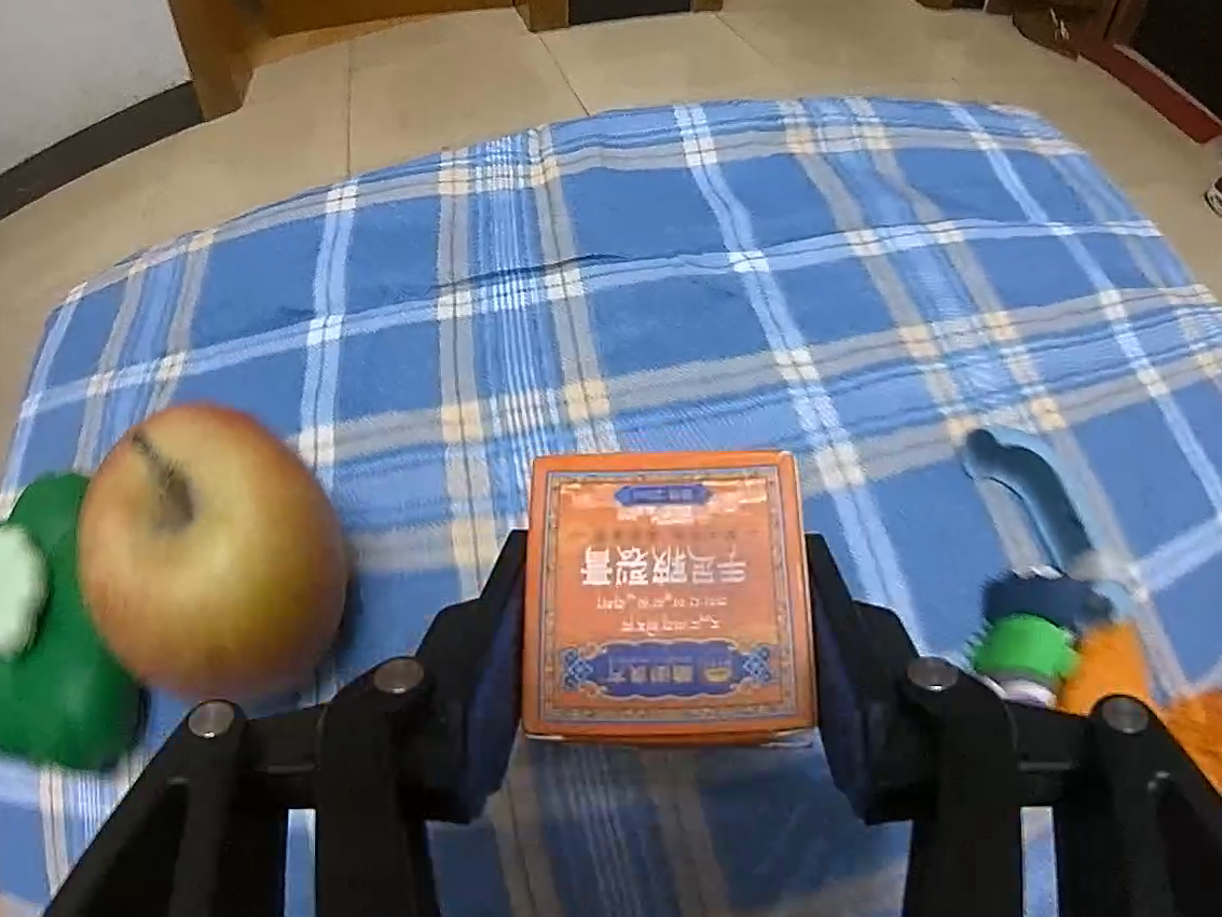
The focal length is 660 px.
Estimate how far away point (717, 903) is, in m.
0.12
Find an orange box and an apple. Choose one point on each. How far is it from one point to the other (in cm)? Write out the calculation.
Orange box: at (668, 573), depth ≈ 9.9 cm
Apple: at (211, 553), depth ≈ 10.4 cm
Offset in the image plane ≈ 9.0 cm
Depth offset = 10.4 - 9.9 = 0.5 cm
Distance = √(offset in the image plane² + depth offset²) = √(9.0² + 0.5²) = 9.0 cm
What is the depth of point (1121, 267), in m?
0.25
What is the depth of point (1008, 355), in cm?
21.7
